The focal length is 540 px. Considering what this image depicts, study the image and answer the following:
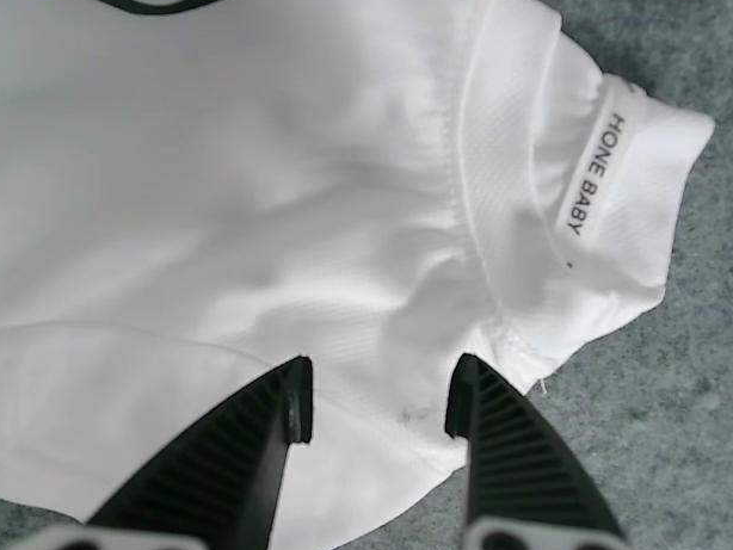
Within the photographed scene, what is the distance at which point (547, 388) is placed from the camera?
0.17m

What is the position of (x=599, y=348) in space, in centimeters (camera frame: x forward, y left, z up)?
(16.7, -7.1, -2.3)

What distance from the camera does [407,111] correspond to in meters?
0.15

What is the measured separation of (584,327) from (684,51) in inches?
3.05

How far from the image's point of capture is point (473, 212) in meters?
0.15

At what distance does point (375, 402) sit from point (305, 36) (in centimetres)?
10.6

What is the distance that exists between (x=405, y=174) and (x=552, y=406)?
0.09 meters

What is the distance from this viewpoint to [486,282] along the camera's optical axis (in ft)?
0.51

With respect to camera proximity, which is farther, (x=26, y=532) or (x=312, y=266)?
(x=26, y=532)

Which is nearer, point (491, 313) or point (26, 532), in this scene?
point (491, 313)

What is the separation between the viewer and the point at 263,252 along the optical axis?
153 millimetres

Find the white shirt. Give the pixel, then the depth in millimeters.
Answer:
(227, 205), 153 millimeters

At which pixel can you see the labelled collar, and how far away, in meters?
(597, 171), 0.148 meters

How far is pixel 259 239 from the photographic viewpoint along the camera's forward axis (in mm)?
153

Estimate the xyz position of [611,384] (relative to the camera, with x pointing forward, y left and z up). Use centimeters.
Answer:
(17.0, -7.7, -3.4)

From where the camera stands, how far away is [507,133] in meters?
0.15

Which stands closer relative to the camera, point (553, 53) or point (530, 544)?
point (530, 544)

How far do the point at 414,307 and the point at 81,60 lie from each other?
11.4 centimetres

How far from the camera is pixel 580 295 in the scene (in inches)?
6.03
